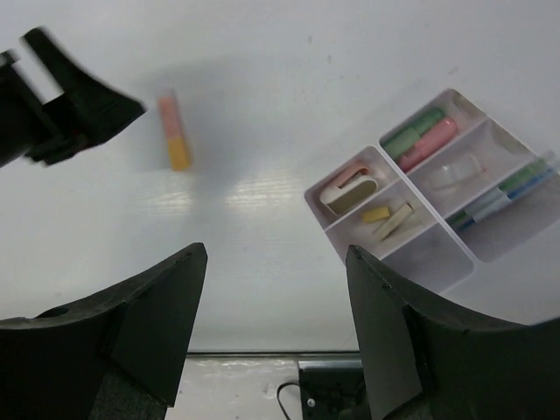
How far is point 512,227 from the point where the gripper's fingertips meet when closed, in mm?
261

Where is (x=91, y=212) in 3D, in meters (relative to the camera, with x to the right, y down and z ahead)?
(-0.289, 0.007, 0.503)

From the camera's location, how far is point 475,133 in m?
0.329

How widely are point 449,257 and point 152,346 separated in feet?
0.954

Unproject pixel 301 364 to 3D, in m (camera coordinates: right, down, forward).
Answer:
(0.018, 0.204, 0.444)

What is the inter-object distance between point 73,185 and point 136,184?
0.348 ft

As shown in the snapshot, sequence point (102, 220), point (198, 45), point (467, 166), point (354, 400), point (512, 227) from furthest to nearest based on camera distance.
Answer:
1. point (102, 220)
2. point (198, 45)
3. point (354, 400)
4. point (467, 166)
5. point (512, 227)

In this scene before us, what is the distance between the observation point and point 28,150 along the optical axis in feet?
0.982

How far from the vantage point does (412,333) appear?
0.070 m

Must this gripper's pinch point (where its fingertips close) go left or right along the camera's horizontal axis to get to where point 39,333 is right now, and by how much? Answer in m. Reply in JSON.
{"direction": "left", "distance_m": 0.032}

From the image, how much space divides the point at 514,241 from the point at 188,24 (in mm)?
466

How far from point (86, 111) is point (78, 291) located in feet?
1.061

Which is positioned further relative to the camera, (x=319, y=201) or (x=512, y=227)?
(x=319, y=201)

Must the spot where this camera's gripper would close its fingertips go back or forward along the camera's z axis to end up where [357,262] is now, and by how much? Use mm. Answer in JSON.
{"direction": "back", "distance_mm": 25}

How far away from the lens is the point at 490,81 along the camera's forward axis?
1.298 feet

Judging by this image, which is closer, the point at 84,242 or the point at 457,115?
the point at 457,115

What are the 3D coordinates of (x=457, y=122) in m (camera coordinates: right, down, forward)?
(0.187, -0.094, 0.375)

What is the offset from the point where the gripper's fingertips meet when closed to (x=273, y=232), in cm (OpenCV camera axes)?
(-1.3, 1.3, 30.1)

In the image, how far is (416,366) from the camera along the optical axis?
0.068 m

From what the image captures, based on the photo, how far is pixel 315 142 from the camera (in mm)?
437

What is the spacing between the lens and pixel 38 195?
0.520 meters

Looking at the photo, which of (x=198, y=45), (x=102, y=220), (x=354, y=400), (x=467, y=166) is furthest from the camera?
(x=102, y=220)

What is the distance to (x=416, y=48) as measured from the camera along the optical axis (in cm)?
41.1

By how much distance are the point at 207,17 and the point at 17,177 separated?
38.2 cm

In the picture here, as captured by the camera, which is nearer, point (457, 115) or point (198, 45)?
point (457, 115)

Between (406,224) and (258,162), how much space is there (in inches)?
7.89

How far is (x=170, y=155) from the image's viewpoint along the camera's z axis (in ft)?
1.509
